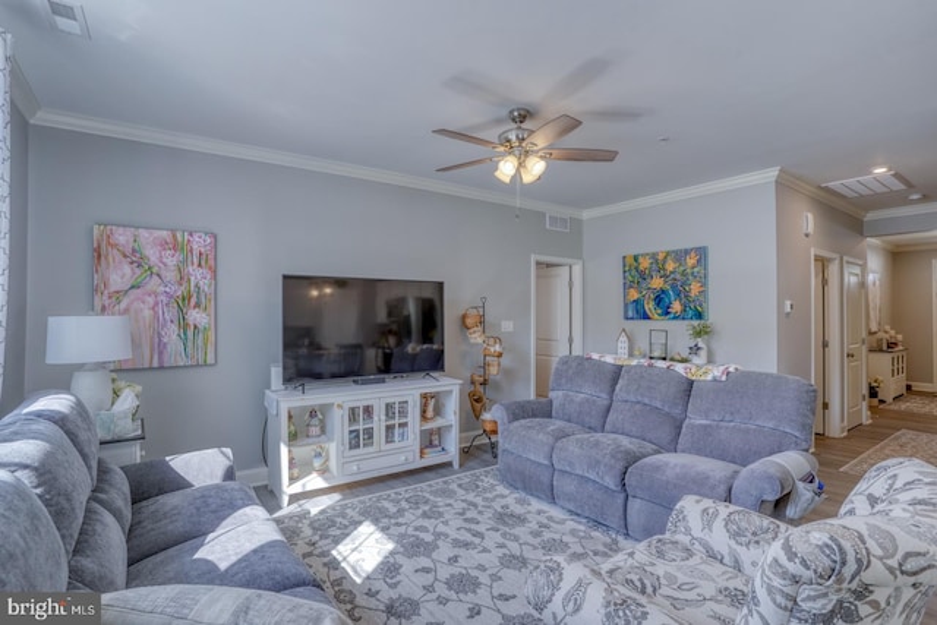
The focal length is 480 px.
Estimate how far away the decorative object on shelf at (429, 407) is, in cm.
416.0
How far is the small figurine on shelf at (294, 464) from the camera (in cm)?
345.7
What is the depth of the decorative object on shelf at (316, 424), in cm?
366.4
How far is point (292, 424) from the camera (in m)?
3.539
